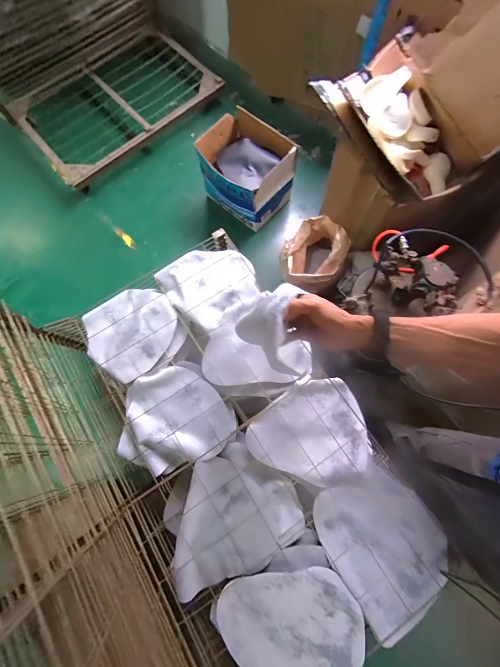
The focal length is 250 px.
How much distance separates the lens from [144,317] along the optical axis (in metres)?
0.863

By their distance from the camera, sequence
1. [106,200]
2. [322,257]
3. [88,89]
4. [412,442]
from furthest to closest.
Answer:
1. [88,89]
2. [106,200]
3. [322,257]
4. [412,442]

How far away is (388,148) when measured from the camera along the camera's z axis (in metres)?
1.041

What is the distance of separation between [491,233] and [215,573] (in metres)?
1.492

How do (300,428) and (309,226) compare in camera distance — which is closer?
(300,428)

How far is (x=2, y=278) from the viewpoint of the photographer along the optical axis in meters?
1.454

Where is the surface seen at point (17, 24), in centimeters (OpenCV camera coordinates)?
(-142.2, -188.9, 153.9)

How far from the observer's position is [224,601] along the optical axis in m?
0.645

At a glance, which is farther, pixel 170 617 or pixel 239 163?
pixel 239 163

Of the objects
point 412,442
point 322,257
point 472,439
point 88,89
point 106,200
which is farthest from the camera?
point 88,89

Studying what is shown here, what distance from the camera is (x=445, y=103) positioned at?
0.911 m

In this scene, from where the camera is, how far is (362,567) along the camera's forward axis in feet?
2.202

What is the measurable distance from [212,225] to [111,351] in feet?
4.002

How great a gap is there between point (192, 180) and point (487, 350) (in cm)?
185.0

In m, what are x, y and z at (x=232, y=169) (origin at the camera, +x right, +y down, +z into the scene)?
(-0.100, -0.914, 1.399)

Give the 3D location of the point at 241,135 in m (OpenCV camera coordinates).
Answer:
(-0.049, -1.149, 1.458)

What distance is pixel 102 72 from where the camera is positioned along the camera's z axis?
6.287 ft

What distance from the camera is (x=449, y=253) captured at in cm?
95.4

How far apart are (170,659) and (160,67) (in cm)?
315.3

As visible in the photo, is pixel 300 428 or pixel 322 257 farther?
pixel 322 257

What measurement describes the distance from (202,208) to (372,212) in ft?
3.602

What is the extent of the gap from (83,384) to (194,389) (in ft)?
1.305

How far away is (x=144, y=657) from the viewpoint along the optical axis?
0.503m
